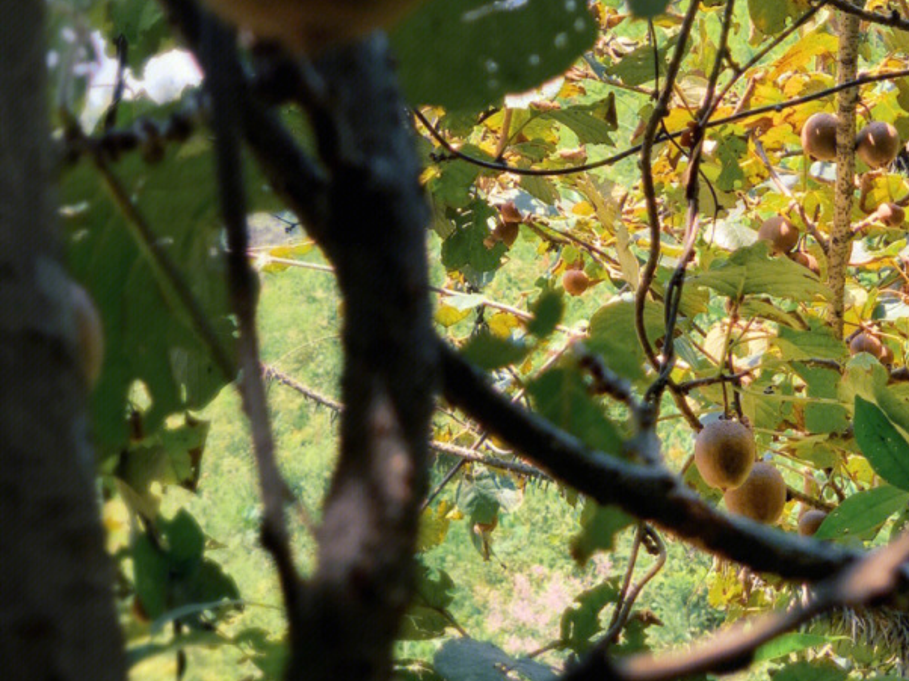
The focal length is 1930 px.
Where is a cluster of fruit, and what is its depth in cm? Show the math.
Pixel: (746, 474)
Endpoints: (699, 429), (816, 533)
Span in the image = √((816 − 699)² + (533 − 429)²) = 157 px
Physical span ≈ 7.2 cm
Distance = focal length × physical span ÷ span in the image = 1930 × 7.2 ÷ 157 = 88.5 cm
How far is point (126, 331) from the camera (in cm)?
40.6
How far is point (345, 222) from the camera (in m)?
0.27
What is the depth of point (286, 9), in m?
0.26
